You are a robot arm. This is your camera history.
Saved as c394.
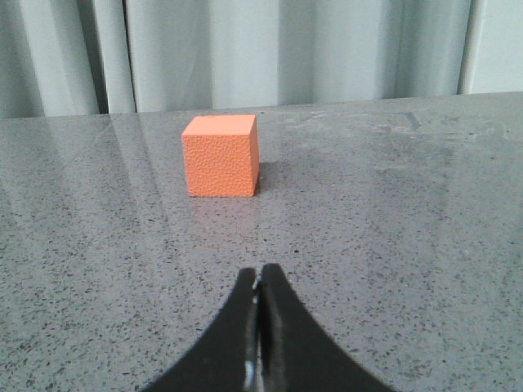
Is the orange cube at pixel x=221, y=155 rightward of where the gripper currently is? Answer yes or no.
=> no
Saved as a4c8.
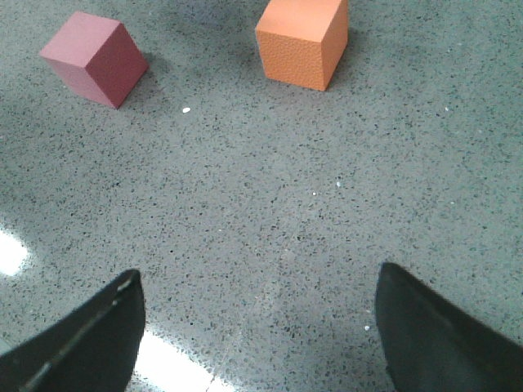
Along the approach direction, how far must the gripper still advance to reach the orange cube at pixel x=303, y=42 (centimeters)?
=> 25.0
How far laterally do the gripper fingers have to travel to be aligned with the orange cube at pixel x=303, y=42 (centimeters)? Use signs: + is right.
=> 3.1
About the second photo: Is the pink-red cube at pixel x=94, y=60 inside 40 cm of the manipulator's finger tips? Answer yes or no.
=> yes
